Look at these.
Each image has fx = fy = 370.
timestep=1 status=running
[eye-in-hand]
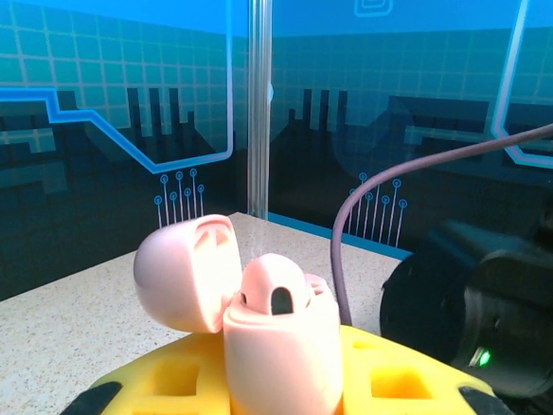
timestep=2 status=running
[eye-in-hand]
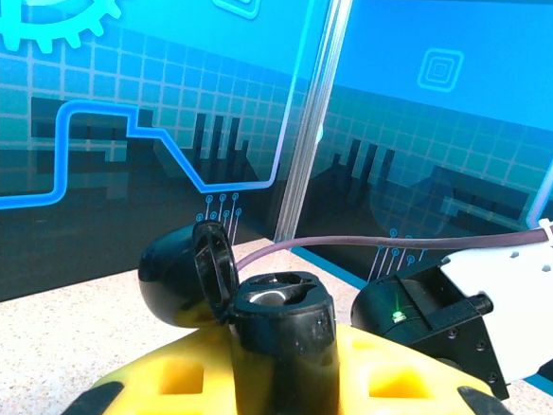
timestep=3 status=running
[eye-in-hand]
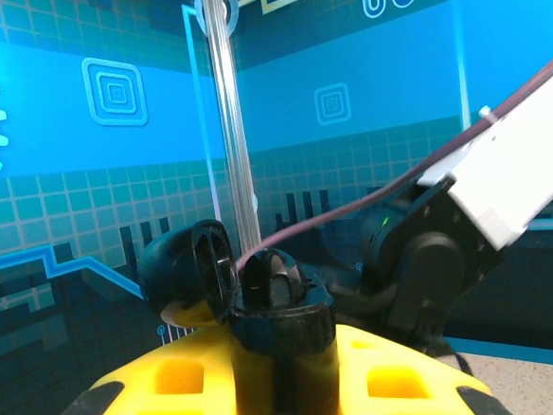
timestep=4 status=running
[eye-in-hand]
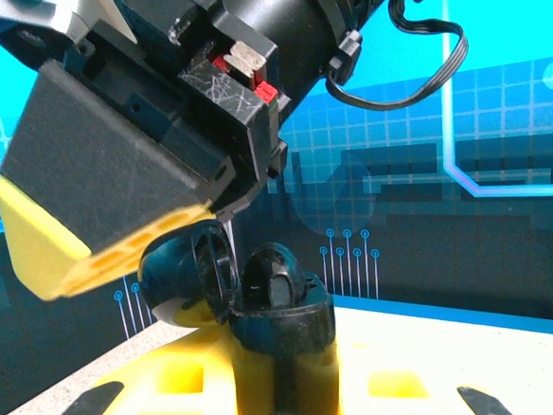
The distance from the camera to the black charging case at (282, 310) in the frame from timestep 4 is 0.063 m.
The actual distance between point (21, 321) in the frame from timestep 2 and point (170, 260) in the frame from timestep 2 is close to 0.551 m.
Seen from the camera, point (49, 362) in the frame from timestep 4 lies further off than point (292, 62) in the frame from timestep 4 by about 0.436 m.
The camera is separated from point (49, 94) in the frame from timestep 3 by 0.578 m.
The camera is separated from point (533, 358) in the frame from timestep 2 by 0.184 m.
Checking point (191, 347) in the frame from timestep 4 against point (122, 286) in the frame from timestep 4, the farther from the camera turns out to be point (122, 286) in the frame from timestep 4.
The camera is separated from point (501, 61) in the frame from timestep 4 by 0.552 m.
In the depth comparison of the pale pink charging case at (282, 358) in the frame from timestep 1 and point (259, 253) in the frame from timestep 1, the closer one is the pale pink charging case at (282, 358) in the frame from timestep 1.
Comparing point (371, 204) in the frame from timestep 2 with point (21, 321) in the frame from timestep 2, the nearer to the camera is point (21, 321) in the frame from timestep 2.
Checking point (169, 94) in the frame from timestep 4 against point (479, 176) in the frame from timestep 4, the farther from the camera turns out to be point (479, 176) in the frame from timestep 4.
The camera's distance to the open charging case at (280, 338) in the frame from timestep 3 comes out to 0.062 m.
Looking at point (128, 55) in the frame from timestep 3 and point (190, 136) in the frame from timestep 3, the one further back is point (190, 136) in the frame from timestep 3.
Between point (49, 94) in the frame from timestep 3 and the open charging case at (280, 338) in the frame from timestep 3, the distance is 0.657 m.
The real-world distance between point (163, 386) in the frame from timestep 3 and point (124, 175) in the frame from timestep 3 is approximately 0.662 m.
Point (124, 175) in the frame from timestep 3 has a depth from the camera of 0.672 m.
